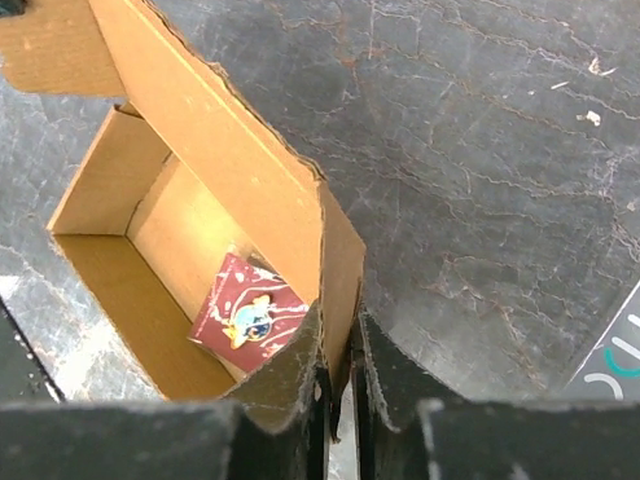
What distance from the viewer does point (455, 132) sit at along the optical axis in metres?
0.262

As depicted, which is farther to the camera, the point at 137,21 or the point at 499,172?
the point at 499,172

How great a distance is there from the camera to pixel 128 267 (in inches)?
12.75

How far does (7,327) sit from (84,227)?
0.132 meters

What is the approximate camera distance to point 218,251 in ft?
1.010

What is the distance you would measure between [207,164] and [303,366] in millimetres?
134

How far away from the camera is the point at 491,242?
249 mm

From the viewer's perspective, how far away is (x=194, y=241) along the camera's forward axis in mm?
317

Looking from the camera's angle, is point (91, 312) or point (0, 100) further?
point (0, 100)

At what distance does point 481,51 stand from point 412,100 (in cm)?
4.3

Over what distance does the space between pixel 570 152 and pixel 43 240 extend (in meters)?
0.356

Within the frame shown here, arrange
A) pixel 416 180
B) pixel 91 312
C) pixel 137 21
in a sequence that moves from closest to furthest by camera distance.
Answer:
pixel 137 21
pixel 416 180
pixel 91 312

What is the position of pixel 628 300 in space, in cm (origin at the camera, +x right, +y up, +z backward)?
(12.1, -2.4, -19.0)

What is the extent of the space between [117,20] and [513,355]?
0.225 meters

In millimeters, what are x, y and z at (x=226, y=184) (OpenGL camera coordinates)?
(-37, 22, -204)

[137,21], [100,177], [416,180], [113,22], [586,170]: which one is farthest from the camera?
[100,177]

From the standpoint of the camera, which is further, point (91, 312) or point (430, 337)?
point (91, 312)

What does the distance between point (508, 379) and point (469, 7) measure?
19.4 centimetres

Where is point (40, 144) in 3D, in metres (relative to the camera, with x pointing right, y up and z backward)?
(-0.210, 0.072, -0.392)

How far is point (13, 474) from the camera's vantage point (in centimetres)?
3.2

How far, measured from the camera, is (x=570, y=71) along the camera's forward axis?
24.1 cm

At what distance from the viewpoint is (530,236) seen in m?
0.242

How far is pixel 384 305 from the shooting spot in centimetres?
26.9
